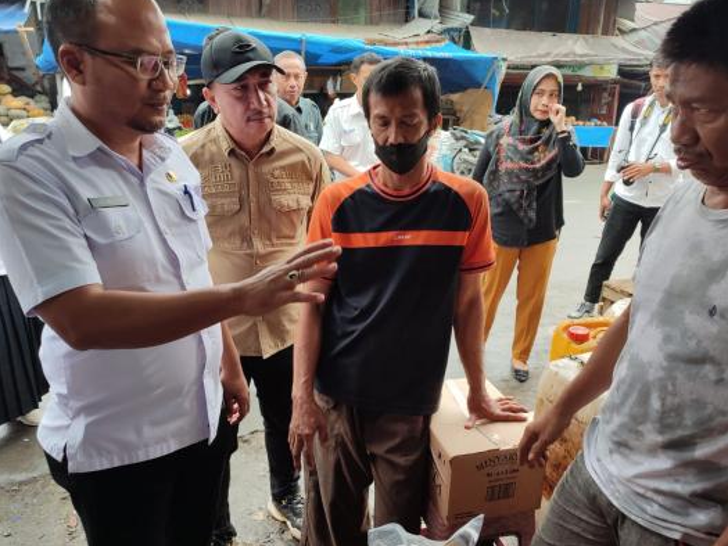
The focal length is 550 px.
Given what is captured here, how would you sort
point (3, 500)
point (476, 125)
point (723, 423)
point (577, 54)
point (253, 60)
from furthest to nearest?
point (577, 54), point (476, 125), point (3, 500), point (253, 60), point (723, 423)

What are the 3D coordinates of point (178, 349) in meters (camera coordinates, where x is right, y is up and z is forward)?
(-0.45, -0.19, 1.36)

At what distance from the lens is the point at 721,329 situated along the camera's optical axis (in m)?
1.04

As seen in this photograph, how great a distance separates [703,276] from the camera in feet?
3.53

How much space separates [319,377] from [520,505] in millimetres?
774

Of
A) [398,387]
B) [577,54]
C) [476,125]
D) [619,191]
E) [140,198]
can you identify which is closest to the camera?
[140,198]

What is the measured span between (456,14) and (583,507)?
51.0 ft

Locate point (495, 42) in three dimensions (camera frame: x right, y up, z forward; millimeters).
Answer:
(3604, 6303, 15232)

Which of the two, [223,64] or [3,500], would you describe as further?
[3,500]

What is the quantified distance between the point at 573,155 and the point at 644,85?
52.9ft

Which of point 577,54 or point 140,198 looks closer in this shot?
point 140,198

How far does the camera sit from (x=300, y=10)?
13.9m

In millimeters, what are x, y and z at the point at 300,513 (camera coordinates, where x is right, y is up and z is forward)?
(-278, -1050, 2398)

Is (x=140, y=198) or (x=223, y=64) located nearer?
(x=140, y=198)

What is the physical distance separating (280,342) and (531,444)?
103 cm

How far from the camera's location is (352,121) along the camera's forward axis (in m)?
4.20

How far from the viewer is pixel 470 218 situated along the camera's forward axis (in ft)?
5.31

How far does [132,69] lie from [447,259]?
0.93 m

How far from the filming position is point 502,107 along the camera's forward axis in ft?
53.7

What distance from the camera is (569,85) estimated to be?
55.9 feet

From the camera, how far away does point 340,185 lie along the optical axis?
1658 millimetres

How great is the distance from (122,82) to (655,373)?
1.29 metres

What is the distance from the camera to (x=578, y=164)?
3386 mm
